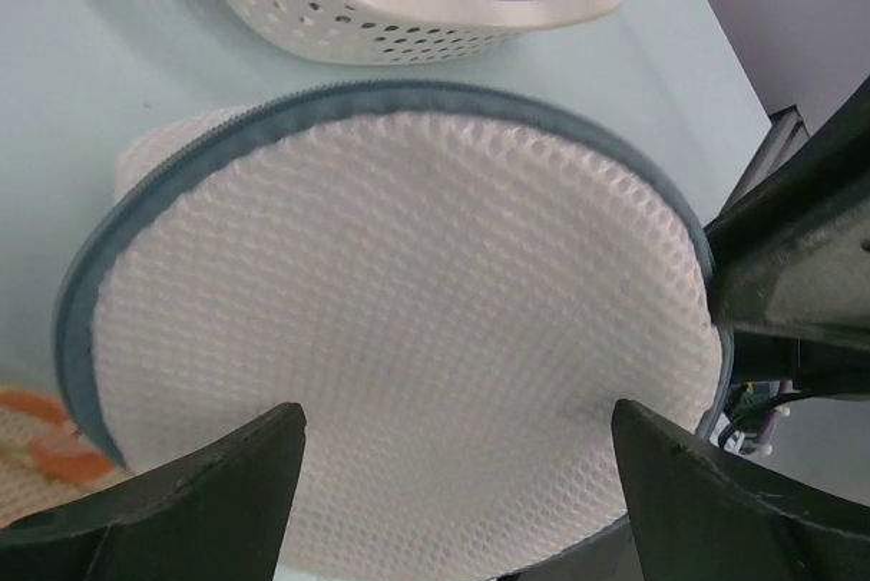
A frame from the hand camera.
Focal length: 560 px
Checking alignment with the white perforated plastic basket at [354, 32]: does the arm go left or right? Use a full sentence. With the gripper as reference, the white perforated plastic basket at [354, 32] sits to the left.
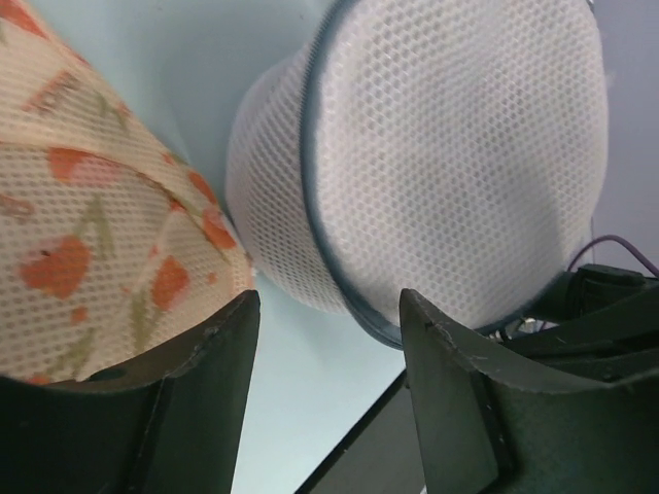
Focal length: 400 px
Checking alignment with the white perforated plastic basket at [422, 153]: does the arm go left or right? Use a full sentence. With the gripper as reference, the white perforated plastic basket at [422, 153] sits to the right.
